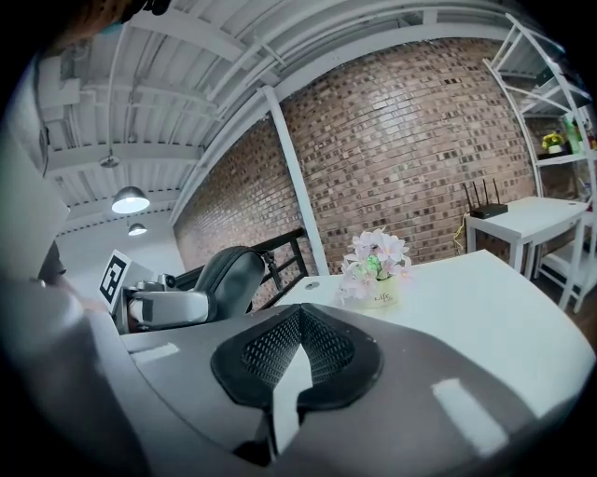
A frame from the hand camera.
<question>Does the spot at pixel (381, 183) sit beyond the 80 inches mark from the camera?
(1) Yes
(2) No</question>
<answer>(2)</answer>
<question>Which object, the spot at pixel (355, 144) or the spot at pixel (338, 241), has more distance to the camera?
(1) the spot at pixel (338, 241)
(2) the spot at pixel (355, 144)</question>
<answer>(1)</answer>
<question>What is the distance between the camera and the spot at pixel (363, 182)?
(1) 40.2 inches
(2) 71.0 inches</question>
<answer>(1)</answer>
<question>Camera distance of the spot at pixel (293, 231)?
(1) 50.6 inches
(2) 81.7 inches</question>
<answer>(1)</answer>
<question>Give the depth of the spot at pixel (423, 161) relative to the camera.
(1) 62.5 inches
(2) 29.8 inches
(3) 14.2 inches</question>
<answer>(2)</answer>
